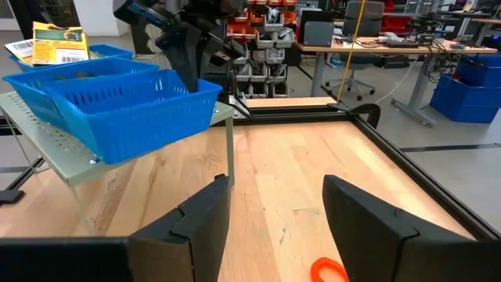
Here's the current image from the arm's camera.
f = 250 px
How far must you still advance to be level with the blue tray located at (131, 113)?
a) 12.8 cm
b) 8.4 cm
a) 12.8 cm
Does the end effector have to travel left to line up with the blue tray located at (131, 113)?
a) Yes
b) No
a) Yes
